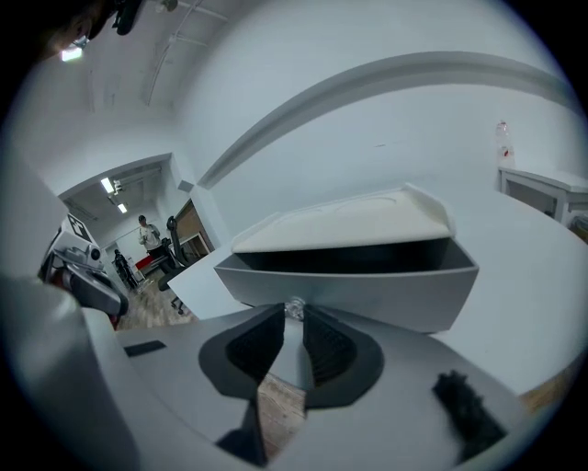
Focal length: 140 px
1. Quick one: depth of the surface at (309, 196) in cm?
115.1 centimetres
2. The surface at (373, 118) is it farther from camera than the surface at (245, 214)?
no
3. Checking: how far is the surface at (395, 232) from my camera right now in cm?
8.7 centimetres
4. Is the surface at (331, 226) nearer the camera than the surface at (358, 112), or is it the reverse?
the surface at (331, 226)
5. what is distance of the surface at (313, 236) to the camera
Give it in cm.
13.1 centimetres
